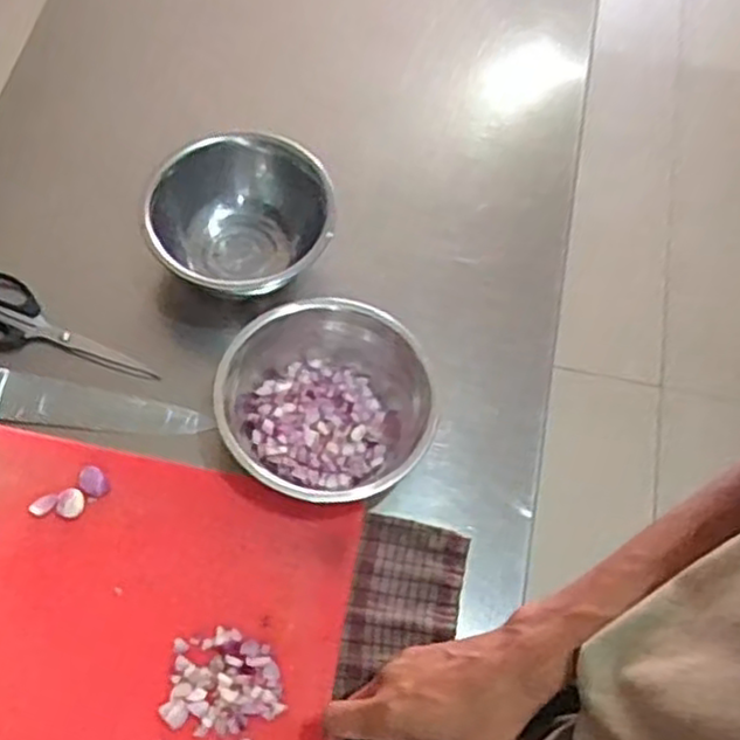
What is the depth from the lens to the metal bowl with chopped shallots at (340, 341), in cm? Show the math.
Opposite edges: (212, 399), (435, 399)
Real span parallel to the image plane ≈ 18.3 cm
Apparent span = 435 - 212 = 223 px
Focal length ≈ 810 px
Depth = focal length × real span / apparent span = 810 × 18.3 / 223 = 66.5 cm
